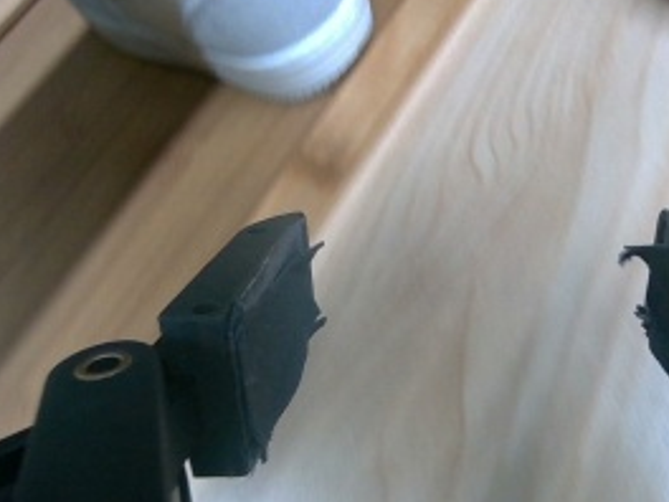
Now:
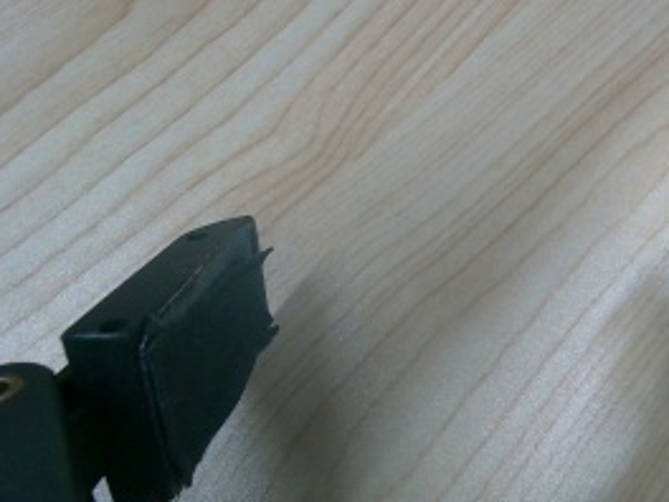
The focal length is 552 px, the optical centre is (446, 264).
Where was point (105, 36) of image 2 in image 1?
out of view
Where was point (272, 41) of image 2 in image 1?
out of view
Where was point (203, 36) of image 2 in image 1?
out of view
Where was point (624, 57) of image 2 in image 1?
out of view
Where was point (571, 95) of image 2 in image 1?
out of view
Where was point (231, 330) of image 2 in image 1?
on the gripper
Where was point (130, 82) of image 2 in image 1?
out of view
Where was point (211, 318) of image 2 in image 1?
on the gripper
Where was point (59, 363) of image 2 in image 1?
on the gripper
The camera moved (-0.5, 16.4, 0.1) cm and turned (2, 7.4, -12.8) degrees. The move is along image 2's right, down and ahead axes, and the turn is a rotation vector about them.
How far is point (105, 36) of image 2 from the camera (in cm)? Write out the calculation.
In image 1: out of view, so can't triangulate
Estimated depth: about 13.1 cm
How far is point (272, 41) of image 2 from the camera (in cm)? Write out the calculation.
In image 1: out of view, so can't triangulate
Estimated depth: about 13.1 cm
